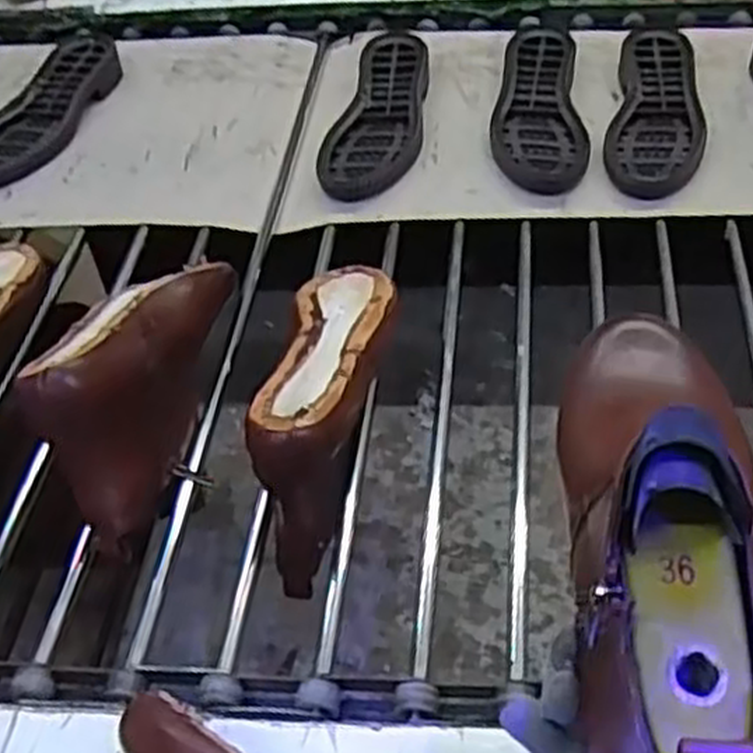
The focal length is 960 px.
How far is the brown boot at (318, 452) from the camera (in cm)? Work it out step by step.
Endpoints: (376, 267), (287, 597)
Actual span: about 24.7 cm
Apparent span = sqrt((376 - 287)^2 + (597 - 267)^2) = 342 px
Depth = focal length * actual span / apparent span = 960 * 24.7 / 342 = 69.3 cm
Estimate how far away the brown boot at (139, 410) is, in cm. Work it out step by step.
Endpoints: (205, 263), (116, 558)
Actual span: about 22.0 cm
Apparent span = sqrt((205 - 116)^2 + (558 - 263)^2) = 308 px
Depth = focal length * actual span / apparent span = 960 * 22.0 / 308 = 68.6 cm
